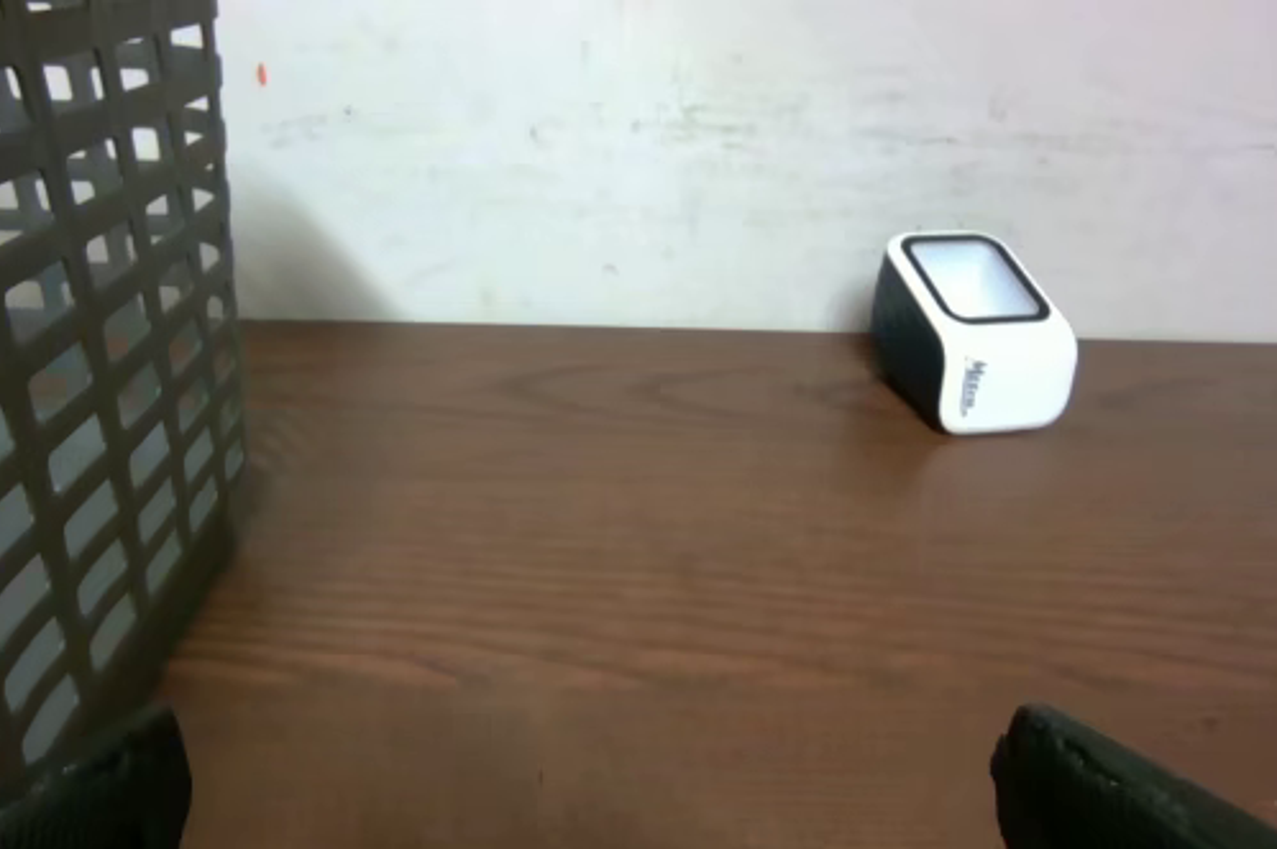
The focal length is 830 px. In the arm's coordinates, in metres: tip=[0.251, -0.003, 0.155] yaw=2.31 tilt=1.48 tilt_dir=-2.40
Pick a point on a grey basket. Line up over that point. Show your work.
Grey basket: pixel (6, 343)
Going straight down, the gripper lands: below the image
Offset right in the image ≈ -0.144 m
Offset up in the image ≈ 0.126 m
Image right, in the arm's axes = (cos(yaw), sin(yaw)) = (cos(2.31), sin(2.31)) = (-0.674, 0.739)
Image up, in the arm's axes = (-sin(yaw), cos(yaw)) = (-0.739, -0.674)
Move = offset right × image right + offset up × image up = -0.144 × (-0.674, 0.739) + 0.126 × (-0.739, -0.674) = (0.004, -0.191) m
Target = tip + move = (0.251, -0.003) + (0.004, -0.191) = (0.255, -0.194) m
Distance to move = √(0.004² + (-0.191)²) = 0.191 m
Lined up to begin with (within 0.02 m)? 0.191 ≥ 0.02, so no
